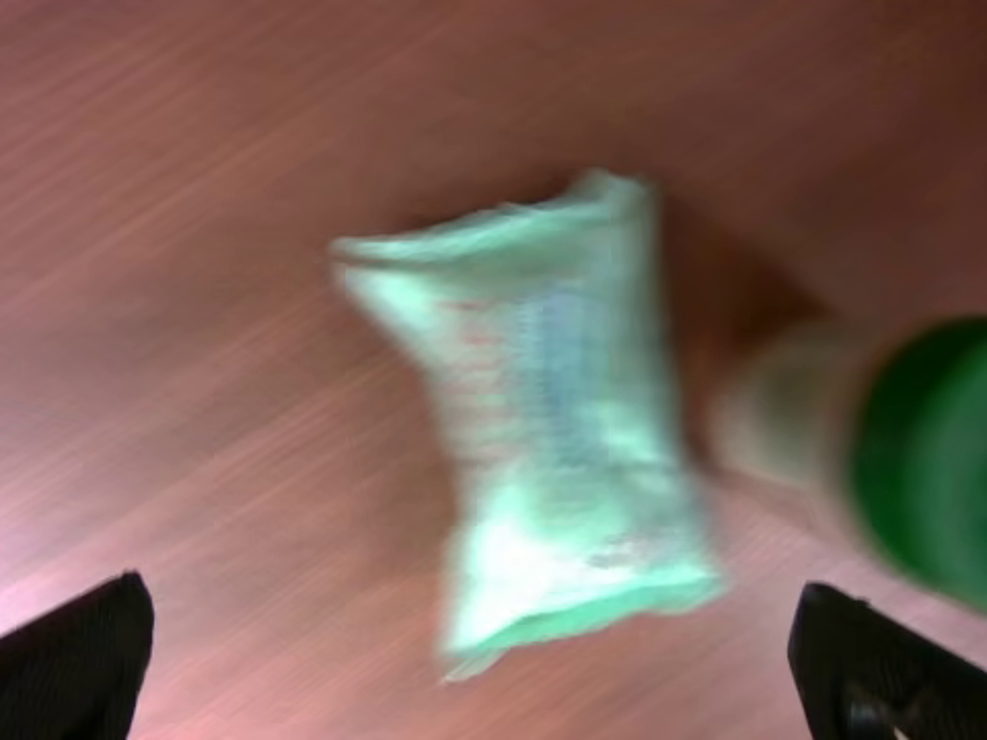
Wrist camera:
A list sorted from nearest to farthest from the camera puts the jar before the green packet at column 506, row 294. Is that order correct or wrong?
correct
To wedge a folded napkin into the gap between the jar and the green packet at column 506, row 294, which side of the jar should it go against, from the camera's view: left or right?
left
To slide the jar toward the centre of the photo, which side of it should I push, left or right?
right
